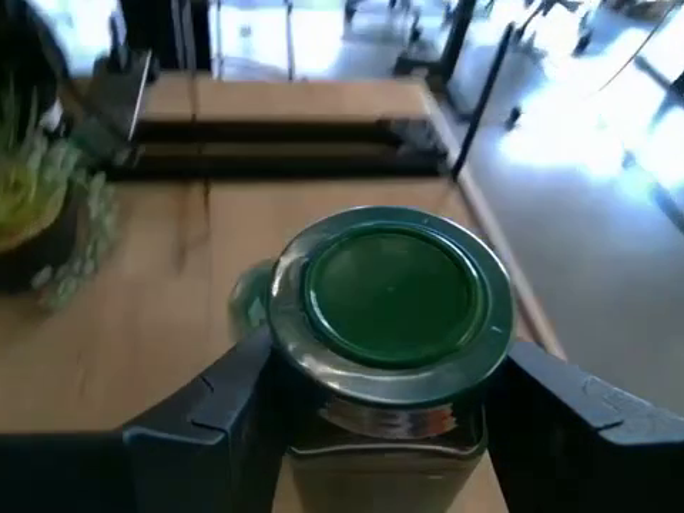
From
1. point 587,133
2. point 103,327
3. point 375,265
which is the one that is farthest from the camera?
point 587,133

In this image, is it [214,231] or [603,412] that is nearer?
[603,412]

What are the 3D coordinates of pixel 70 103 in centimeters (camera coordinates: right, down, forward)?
(-22.2, -12.5, 37.0)

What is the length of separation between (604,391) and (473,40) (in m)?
2.88

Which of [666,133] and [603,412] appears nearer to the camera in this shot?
[603,412]

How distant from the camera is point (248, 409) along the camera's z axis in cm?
6.6

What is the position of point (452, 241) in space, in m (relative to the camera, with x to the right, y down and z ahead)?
(0.021, -0.003, 0.089)

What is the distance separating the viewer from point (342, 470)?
0.279ft

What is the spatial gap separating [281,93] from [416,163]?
0.19m

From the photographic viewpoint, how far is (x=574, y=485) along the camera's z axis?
0.208 ft

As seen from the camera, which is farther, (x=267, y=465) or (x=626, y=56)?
(x=626, y=56)

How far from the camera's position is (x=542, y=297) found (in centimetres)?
143.2

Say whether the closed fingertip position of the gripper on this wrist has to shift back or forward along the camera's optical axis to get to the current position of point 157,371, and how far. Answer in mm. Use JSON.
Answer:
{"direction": "forward", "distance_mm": 182}

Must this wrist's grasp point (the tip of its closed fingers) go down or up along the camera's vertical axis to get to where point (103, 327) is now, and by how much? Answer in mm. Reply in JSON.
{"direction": "down", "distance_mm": 29}

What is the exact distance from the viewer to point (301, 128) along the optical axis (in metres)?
0.45

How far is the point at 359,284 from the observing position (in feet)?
0.27

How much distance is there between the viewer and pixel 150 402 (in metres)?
0.28

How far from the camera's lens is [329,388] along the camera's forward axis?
71 millimetres

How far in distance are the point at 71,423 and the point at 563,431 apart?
283 millimetres

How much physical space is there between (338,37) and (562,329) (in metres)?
1.84

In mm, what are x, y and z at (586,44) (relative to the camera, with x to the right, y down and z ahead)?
(1439, -1247, 2719)

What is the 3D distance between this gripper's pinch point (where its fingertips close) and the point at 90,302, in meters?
0.28

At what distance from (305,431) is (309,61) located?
2329mm

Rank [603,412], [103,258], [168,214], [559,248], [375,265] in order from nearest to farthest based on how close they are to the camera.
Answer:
1. [603,412]
2. [375,265]
3. [103,258]
4. [168,214]
5. [559,248]

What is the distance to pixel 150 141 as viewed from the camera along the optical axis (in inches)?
16.59

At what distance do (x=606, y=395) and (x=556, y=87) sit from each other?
2.65 meters

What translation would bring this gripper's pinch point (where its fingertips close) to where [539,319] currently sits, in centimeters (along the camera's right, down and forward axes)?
(13.7, 2.8, 23.4)
